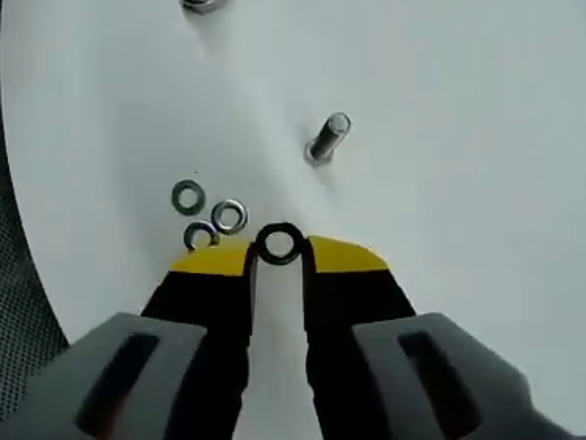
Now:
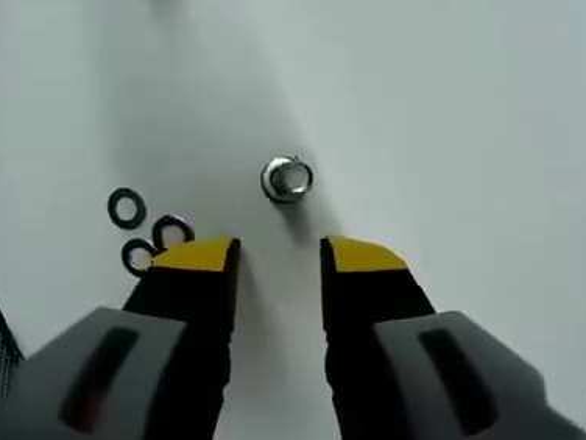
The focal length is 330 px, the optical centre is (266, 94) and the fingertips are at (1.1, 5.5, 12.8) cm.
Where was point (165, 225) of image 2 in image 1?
[223, 209]
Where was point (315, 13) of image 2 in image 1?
[331, 38]
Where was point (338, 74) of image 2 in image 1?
[352, 86]
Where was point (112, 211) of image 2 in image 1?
[176, 200]
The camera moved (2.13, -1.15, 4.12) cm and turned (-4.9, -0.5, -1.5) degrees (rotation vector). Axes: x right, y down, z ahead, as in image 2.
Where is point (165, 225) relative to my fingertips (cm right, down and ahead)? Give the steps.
Match in image 1: (223, 209)
Lens distortion: too large to triangulate
Depth by eye ~ 13.5 cm
Right of the camera ~ -4.5 cm
Down from the camera ~ 5.9 cm
From the fingertips = (right, down, depth) - fingertips = (-4.5, 5.9, 13.5) - (1.1, 5.5, 12.8) = (-5.6, 0.4, 0.7) cm
Between the fingers? no
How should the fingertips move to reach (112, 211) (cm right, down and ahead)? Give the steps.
Match in image 1: (176, 200)
Lens distortion: too large to triangulate
Depth by eye ~ 13.6 cm
Right of the camera ~ -7.3 cm
Down from the camera ~ 5.5 cm
From the fingertips = (right, down, depth) - fingertips = (-7.3, 5.5, 13.6) - (1.1, 5.5, 12.8) = (-8.4, 0.0, 0.8) cm
Between the fingers? no
